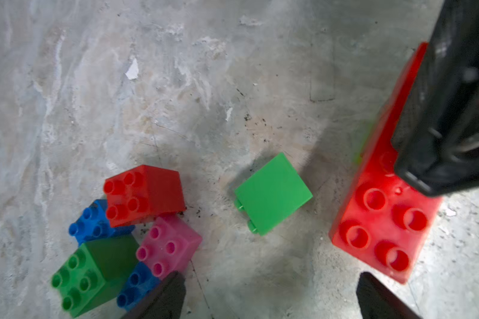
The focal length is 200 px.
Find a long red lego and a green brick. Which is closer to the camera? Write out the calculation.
Long red lego: at (381, 223), depth ≈ 9.6 cm
Green brick: at (272, 192), depth ≈ 12.1 cm
Comparison: 9.6 < 12.1
Answer: long red lego
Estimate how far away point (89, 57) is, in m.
0.216
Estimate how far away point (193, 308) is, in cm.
15.4
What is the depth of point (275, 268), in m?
0.146
